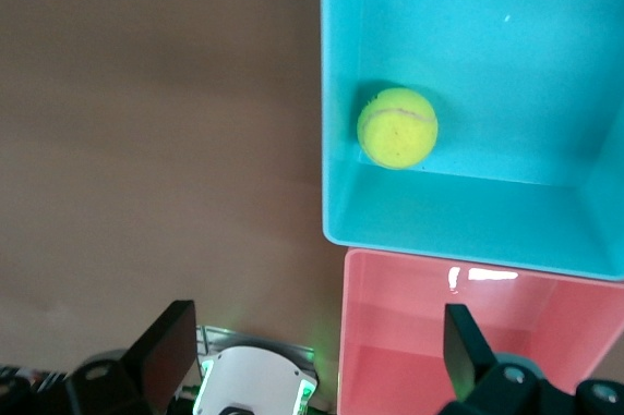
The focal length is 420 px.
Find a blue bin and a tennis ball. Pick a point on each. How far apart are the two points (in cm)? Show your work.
Blue bin: at (539, 16), depth: about 29.8 cm
Tennis ball: at (396, 125), depth: about 30.8 cm
Difference across the image: about 12.7 cm
Depth difference = 30.8 - 29.8 = 1.0 cm
Distance = sqrt(difference across the image^2 + depth difference^2) = sqrt(12.7^2 + 1.0^2) = 12.7 cm
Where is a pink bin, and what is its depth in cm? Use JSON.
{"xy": [561, 321], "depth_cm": 43.8}
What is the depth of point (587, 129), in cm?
34.2
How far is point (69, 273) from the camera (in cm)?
60.6
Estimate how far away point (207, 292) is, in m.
0.578
